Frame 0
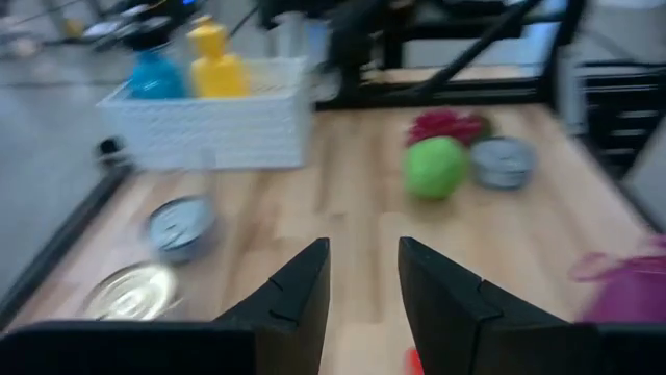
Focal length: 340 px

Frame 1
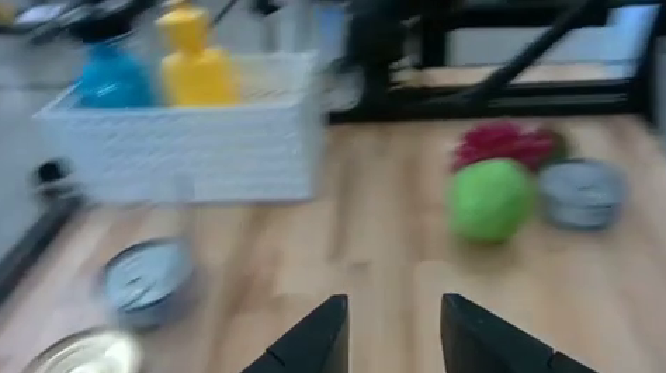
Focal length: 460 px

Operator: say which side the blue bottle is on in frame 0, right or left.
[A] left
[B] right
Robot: A
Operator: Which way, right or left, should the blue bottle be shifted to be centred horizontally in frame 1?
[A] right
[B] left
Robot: A
